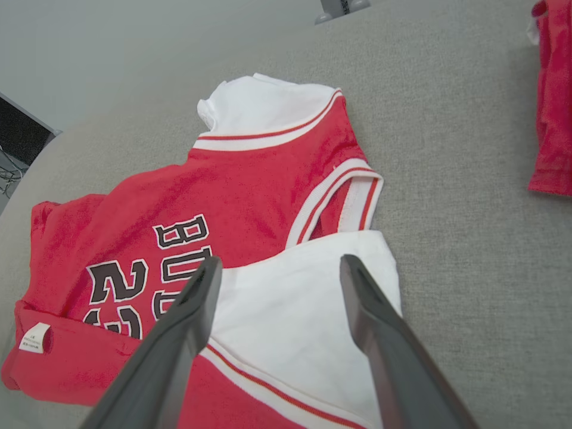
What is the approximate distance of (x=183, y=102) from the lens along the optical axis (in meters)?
0.40

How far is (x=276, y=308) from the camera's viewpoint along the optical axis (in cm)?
18.4

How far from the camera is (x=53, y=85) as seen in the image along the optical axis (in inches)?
32.23

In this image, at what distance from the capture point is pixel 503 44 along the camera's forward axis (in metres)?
0.23

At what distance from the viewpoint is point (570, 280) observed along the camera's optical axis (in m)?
0.14

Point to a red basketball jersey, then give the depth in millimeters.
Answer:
(253, 185), 242 millimeters

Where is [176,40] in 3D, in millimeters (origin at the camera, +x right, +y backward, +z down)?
(-248, -677, -390)

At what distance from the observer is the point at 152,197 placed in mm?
277

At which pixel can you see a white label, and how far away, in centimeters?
(34, 338), 26.9 centimeters

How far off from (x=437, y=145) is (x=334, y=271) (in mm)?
114

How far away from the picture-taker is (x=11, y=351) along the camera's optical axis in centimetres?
29.2

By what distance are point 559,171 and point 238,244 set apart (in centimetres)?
19.6

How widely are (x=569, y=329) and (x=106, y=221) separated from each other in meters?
0.36

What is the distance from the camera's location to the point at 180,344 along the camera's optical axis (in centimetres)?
7.1

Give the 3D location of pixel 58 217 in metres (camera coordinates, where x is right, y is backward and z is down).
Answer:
(-0.263, -0.326, 0.003)

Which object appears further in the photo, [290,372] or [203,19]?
[203,19]

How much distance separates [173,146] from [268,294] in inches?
9.53

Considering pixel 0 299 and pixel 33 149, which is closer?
pixel 0 299

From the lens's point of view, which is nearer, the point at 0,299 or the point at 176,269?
the point at 176,269
